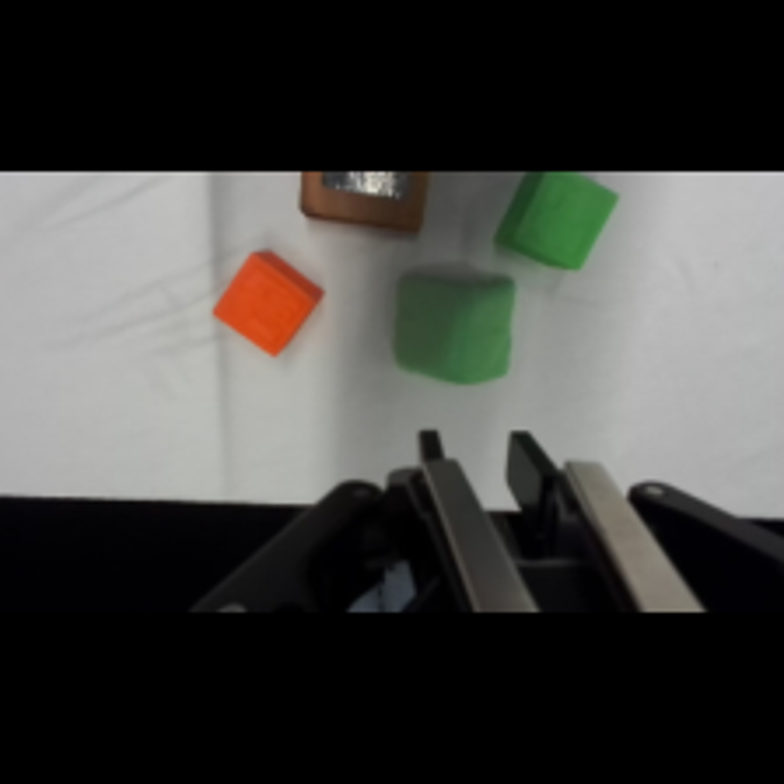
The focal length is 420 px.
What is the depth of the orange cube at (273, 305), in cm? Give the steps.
Actual span: about 5.8 cm
Endpoints: (233, 277), (301, 325)
Span in the image = sqrt((301 - 233)^2 + (325 - 277)^2) = 83 px
Distance from the camera = focal length * actual span / span in the image = 420 * 5.8 / 83 = 29.3 cm
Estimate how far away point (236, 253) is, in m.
0.341
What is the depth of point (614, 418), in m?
0.401
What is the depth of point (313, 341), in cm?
36.7
